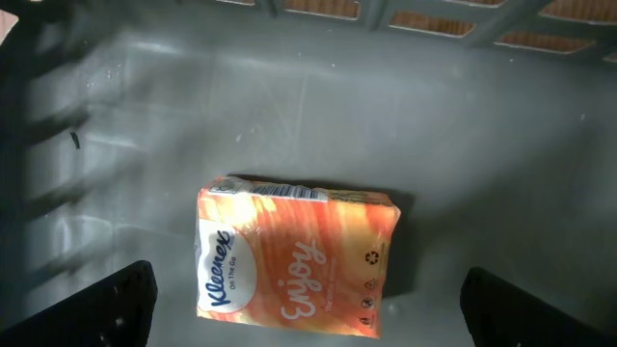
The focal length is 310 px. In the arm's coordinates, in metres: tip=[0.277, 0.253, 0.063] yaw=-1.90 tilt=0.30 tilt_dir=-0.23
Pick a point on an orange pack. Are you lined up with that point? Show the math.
Orange pack: pixel (292, 241)
Spot straight below the gripper: (310, 263)
Gap right in the picture ≈ -0.006 m
Gap up in the picture ≈ 0.008 m
Picture right, in the arm's axes = (cos(yaw), sin(yaw)) = (cos(-1.90), sin(-1.90)) = (-0.323, -0.946)
Picture up, in the arm's axes = (-sin(yaw), cos(yaw)) = (0.946, -0.323)
Move = gap right × picture right + gap up × picture up = -0.006 × (-0.323, -0.946) + 0.008 × (0.946, -0.323) = (0.010, 0.003) m
New position = tip + move = (0.277, 0.253) + (0.010, 0.003) = (0.287, 0.256) m
Length of the move = √(0.010² + 0.003²) = 0.010 m
Lined up (within 0.02 m)? 0.010 < 0.02, so yes
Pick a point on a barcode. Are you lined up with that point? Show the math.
Barcode: pixel (283, 191)
Spot straight below the gripper: (310, 263)
Gap right in the picture ≈ -0.009 m
Gap up in the picture ≈ 0.024 m
Picture right, in the arm's axes = (cos(yaw), sin(yaw)) = (cos(-1.90), sin(-1.90)) = (-0.323, -0.946)
Picture up, in the arm's axes = (-sin(yaw), cos(yaw)) = (0.946, -0.323)
Move = gap right × picture right + gap up × picture up = -0.009 × (-0.323, -0.946) + 0.024 × (0.946, -0.323) = (0.026, 0.001) m
New position = tip + move = (0.277, 0.253) + (0.026, 0.001) = (0.303, 0.254) m
Length of the move = √(0.026² + 0.001²) = 0.026 m
Lined up (within 0.02 m)? 0.026 ≥ 0.02, so no
